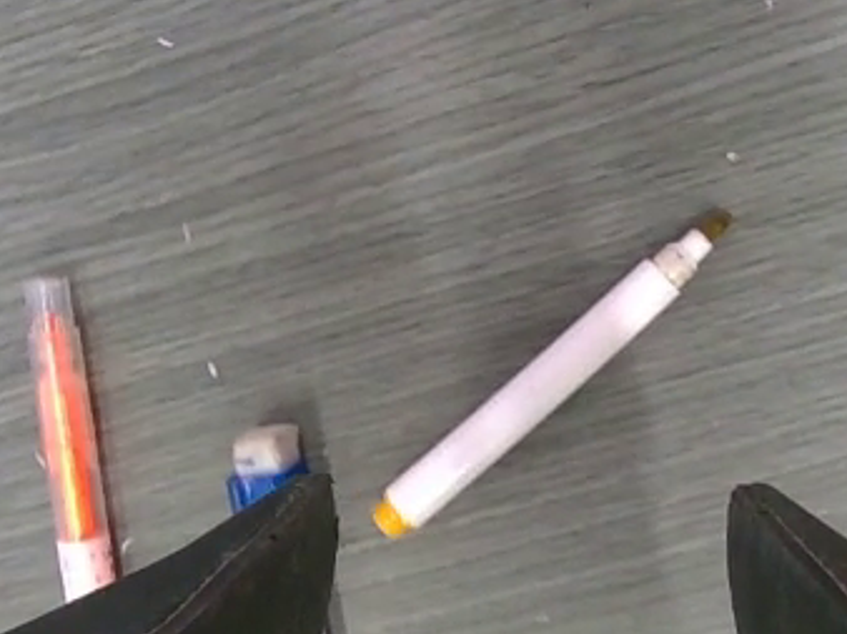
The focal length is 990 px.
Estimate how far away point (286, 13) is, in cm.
18.3
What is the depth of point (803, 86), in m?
0.176
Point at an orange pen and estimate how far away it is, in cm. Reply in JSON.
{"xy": [68, 447], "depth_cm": 19.4}
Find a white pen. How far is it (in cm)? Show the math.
Location: (652, 284)
Endpoints: (382, 527), (731, 218)
Size in pixels = √((731 − 382)² + (527 − 218)²) = 466 px
Real size ≈ 8.7 cm
Distance from the camera = focal length × real size / size in pixels = 990 × 8.7 / 466 = 18.5 cm
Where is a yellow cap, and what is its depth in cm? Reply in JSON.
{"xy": [387, 517], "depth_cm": 18.8}
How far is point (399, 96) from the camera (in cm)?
18.3
